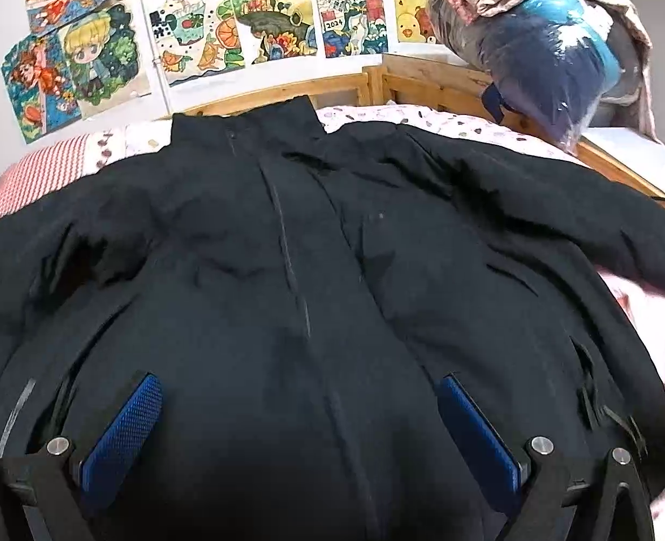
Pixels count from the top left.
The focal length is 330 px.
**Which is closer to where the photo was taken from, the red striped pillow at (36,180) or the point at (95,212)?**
The point at (95,212) is closer.

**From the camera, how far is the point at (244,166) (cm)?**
33.0 centimeters or so.

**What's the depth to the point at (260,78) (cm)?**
Depth: 95.4 centimeters.

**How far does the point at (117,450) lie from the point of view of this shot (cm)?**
6.9 centimeters from the camera.

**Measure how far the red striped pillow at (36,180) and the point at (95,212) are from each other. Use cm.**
~27.2 centimeters

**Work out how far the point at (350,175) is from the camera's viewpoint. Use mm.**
Roughly 398 millimeters from the viewpoint.

